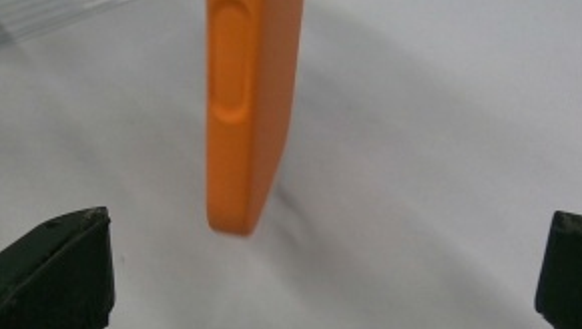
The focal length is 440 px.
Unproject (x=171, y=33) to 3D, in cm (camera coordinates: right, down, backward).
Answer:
(-7.0, -7.6, -25.7)

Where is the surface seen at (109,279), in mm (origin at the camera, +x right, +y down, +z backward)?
(-36, 23, -84)

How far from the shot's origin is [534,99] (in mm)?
230

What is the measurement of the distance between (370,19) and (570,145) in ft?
0.439

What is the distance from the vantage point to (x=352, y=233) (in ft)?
0.564

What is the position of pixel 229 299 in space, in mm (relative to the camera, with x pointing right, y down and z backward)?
(-22, 48, -151)

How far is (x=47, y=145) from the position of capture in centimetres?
19.6

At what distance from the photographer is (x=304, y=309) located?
0.493 ft

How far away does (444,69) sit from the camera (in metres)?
0.244

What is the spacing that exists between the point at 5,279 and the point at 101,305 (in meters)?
0.024

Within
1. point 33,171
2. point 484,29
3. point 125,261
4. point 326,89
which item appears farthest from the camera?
point 484,29

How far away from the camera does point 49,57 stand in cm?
23.8

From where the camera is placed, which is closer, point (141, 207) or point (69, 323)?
point (69, 323)

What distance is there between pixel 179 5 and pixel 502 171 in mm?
210

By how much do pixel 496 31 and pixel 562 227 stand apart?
22.3cm

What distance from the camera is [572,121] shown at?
22.0 centimetres

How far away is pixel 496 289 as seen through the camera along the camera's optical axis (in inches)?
6.22

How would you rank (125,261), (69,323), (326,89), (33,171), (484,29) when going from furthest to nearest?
(484,29) > (326,89) > (33,171) > (125,261) > (69,323)

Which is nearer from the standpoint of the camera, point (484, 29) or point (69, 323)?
point (69, 323)

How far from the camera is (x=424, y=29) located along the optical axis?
270 mm

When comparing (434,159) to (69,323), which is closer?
(69,323)

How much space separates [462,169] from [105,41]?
0.203 m

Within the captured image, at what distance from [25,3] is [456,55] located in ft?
0.847
